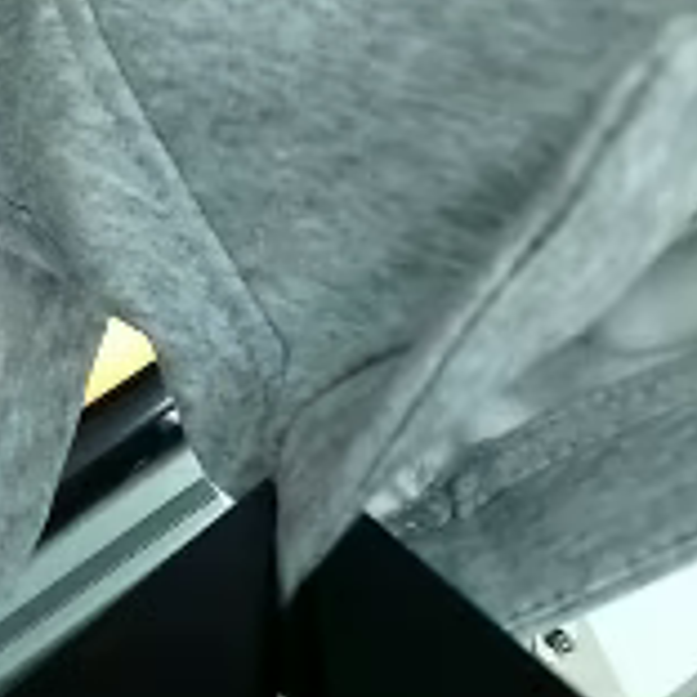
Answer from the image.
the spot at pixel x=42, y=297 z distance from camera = 0.304 metres
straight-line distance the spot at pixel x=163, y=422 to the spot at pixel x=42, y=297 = 0.061 metres
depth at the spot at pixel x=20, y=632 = 0.340 metres
